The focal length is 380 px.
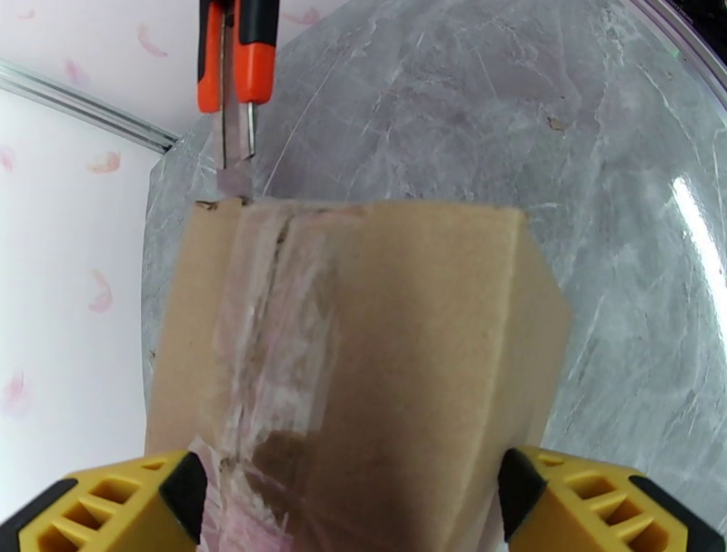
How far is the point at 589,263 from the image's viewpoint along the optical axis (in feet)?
0.642

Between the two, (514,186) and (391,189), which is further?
(391,189)

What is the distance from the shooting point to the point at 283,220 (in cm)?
10.9

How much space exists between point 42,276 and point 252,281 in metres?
0.478

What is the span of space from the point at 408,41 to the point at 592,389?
1.098 feet

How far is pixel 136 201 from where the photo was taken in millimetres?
555

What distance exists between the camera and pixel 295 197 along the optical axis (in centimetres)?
34.9

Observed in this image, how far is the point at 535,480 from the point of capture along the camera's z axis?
0.071m

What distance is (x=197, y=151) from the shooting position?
19.47 inches

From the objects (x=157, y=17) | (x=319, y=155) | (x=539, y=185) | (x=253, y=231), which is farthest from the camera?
(x=157, y=17)

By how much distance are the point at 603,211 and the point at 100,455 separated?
578 mm

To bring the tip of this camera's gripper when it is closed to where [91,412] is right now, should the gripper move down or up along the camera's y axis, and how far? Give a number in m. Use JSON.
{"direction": "down", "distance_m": 0.119}

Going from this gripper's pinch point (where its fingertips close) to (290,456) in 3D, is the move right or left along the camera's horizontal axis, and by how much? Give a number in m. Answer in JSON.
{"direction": "left", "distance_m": 0.019}

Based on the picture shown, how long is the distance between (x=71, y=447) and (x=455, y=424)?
492 millimetres

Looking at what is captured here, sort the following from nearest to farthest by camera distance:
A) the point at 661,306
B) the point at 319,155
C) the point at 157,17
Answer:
the point at 661,306 < the point at 319,155 < the point at 157,17

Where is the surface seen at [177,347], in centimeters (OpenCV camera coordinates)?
(-6.4, 2.3, 12.6)

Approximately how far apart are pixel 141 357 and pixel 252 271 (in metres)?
0.472

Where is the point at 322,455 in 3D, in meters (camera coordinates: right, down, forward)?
(-0.008, 0.043, 0.089)

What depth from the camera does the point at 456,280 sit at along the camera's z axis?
3.16 inches

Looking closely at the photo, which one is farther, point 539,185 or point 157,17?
point 157,17

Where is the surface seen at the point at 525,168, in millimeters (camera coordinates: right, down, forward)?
(115, -78, 228)

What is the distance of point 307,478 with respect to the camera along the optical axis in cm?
8.9

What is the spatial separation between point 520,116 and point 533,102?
0.057 feet

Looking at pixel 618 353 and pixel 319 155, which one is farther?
pixel 319 155

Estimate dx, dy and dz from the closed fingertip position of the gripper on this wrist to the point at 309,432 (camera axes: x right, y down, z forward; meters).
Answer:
(-0.014, -0.011, 0.001)

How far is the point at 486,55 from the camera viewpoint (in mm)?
259

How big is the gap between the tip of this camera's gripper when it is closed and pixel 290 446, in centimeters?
2.0
